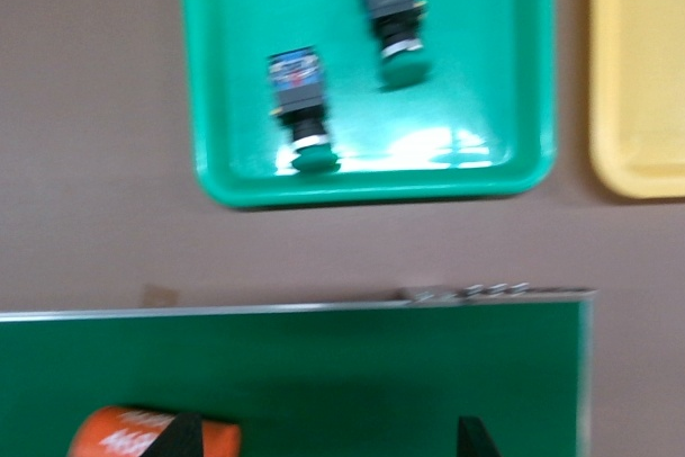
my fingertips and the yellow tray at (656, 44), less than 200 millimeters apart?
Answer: No
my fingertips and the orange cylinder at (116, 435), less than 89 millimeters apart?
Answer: No
